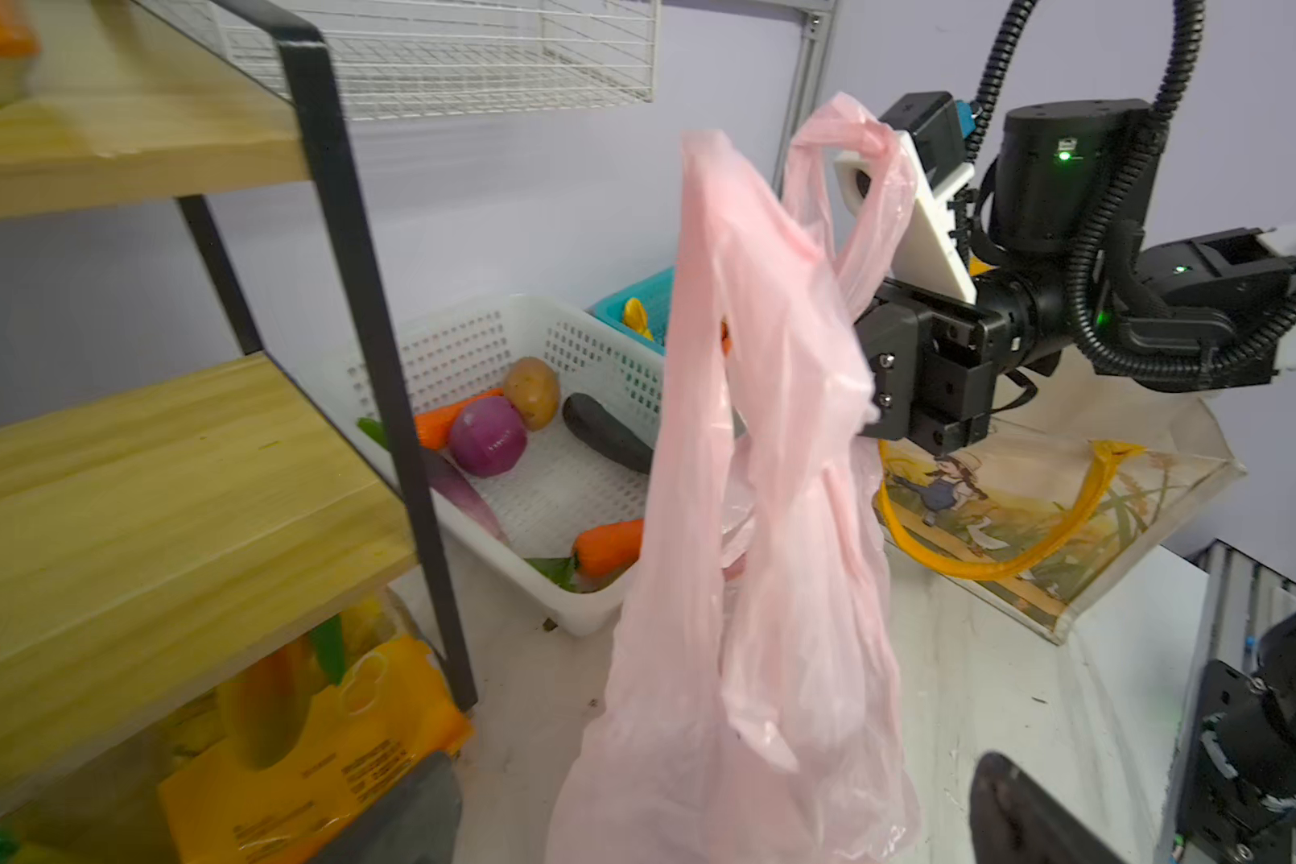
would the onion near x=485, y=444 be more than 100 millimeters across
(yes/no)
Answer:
no
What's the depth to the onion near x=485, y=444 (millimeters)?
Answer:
497 millimeters.
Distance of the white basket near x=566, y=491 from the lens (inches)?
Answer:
21.3 inches from the camera.
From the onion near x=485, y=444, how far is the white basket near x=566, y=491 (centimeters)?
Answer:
I get 8.5 centimeters.
